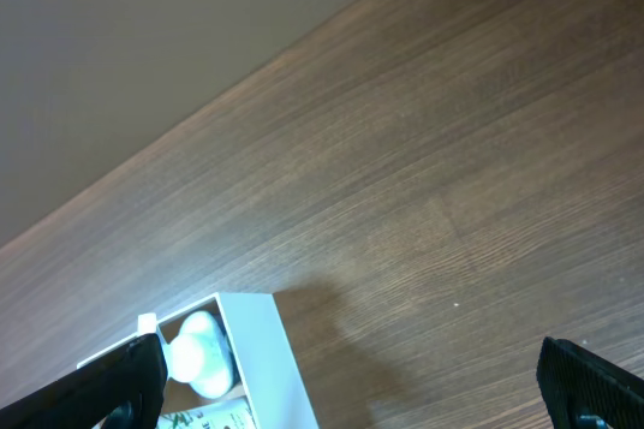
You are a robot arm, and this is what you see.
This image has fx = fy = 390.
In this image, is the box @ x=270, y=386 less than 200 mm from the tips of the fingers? Nope.
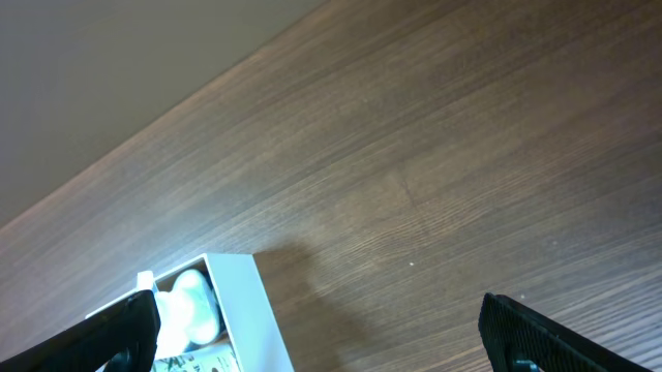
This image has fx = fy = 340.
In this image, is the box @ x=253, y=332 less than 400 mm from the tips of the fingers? Yep.
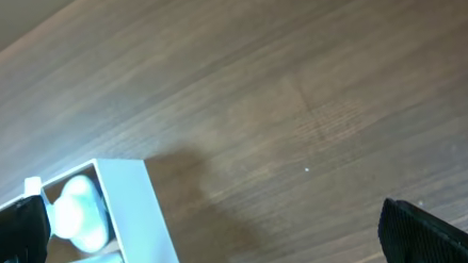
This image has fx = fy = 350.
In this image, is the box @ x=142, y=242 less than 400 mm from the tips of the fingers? Yep.
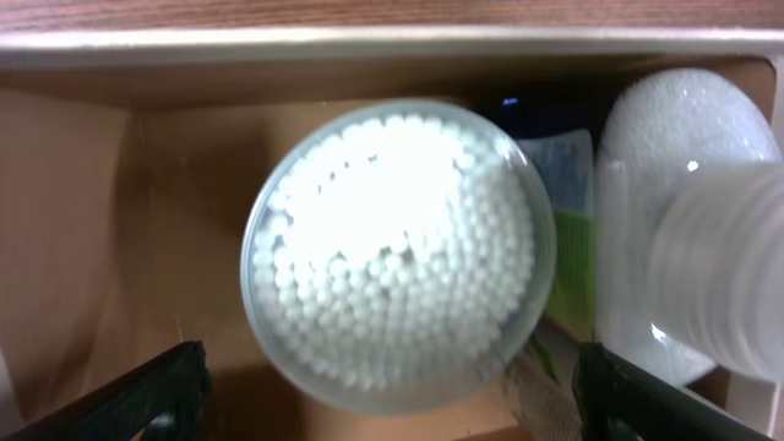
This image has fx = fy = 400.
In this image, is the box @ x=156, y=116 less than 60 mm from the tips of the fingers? Nope.
